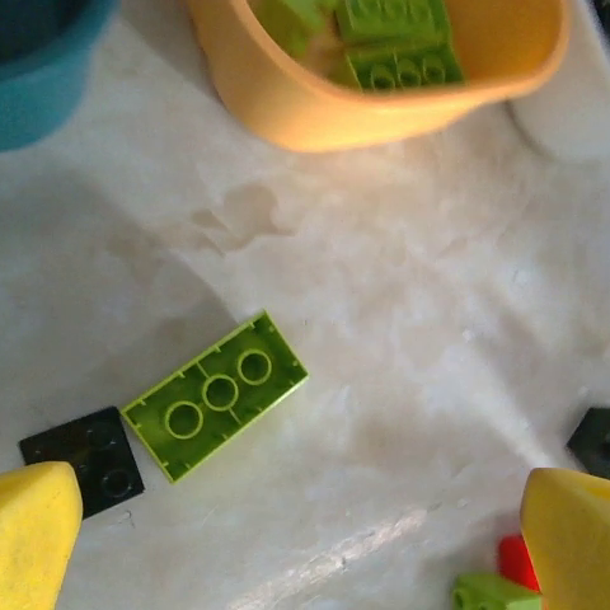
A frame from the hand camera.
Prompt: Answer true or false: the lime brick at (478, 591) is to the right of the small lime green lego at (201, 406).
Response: True.

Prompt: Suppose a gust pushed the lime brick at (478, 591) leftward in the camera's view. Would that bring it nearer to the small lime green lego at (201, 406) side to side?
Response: Yes.

